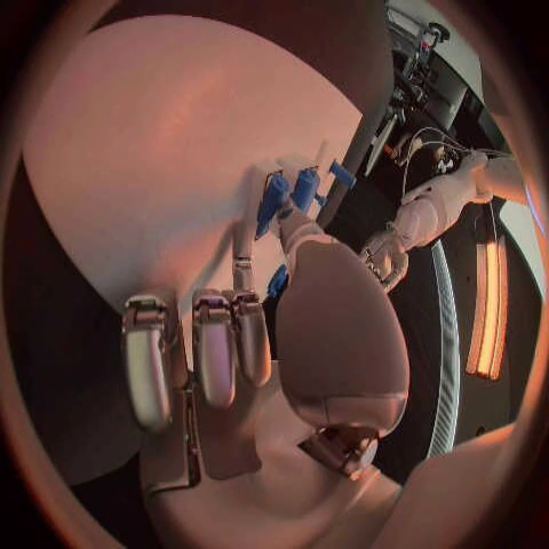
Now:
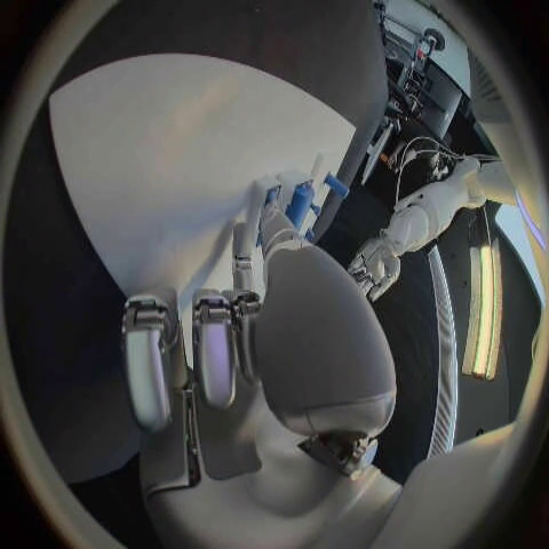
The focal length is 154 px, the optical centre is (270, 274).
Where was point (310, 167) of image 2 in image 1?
[315, 153]
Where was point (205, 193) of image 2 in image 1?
[194, 179]
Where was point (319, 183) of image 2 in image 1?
[325, 171]
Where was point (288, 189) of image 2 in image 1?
[291, 175]
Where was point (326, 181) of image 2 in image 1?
[331, 169]
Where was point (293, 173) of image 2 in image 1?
[295, 157]
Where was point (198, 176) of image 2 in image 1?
[185, 159]
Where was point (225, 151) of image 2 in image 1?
[218, 129]
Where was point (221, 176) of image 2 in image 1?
[213, 159]
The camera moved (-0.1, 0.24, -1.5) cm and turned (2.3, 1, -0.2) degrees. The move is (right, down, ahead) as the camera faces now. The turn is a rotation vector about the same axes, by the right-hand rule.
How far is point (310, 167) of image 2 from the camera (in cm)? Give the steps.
In image 1: (315, 153)
Lens distortion: too large to triangulate
Depth by eye ≈ 18.1 cm
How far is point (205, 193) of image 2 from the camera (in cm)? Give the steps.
In image 1: (194, 179)
Lens distortion: too large to triangulate
Depth by eye ≈ 8.8 cm
